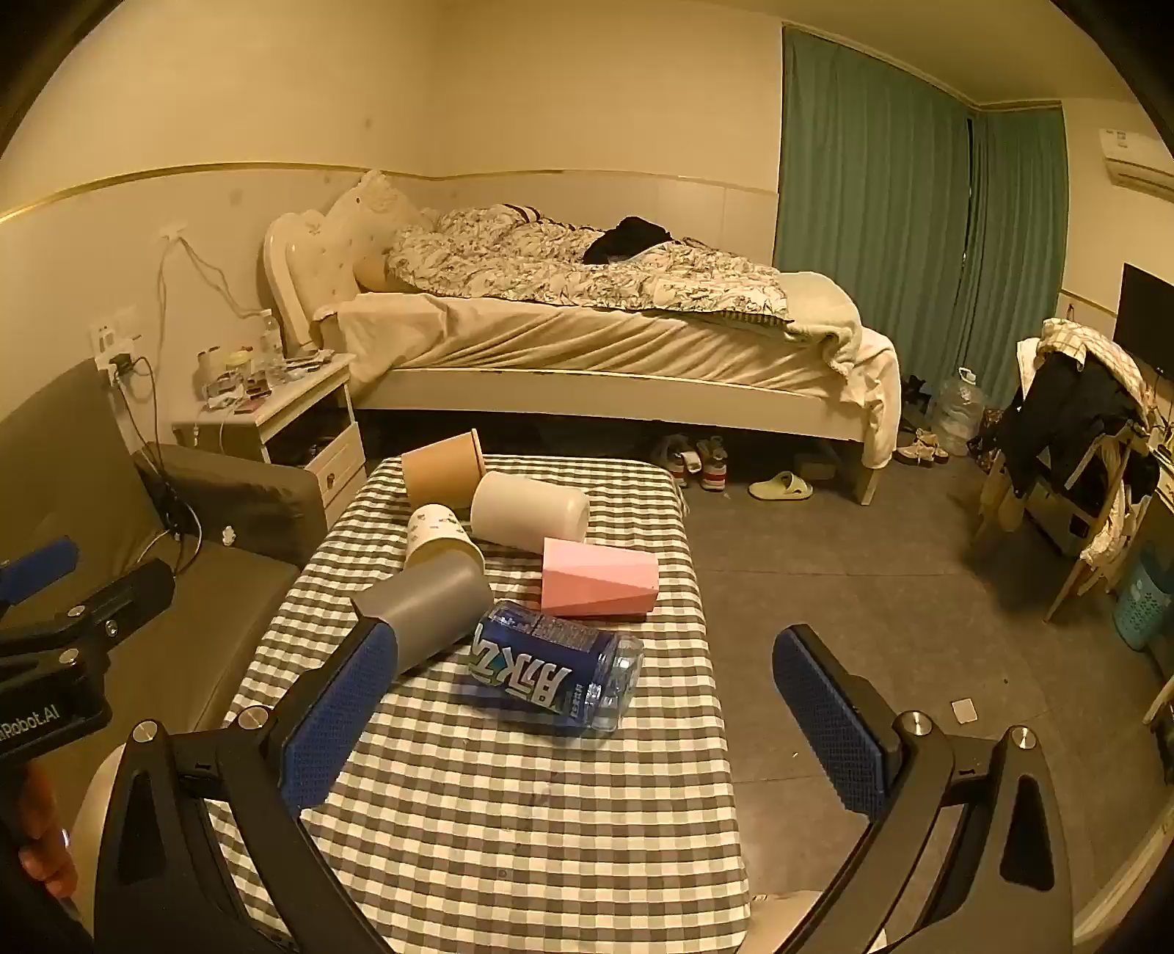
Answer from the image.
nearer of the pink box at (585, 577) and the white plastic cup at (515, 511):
the pink box
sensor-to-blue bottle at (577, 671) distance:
267 mm
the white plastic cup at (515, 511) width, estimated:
66 mm
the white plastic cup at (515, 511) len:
112 mm
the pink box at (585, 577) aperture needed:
58 mm
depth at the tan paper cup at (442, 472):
456 mm
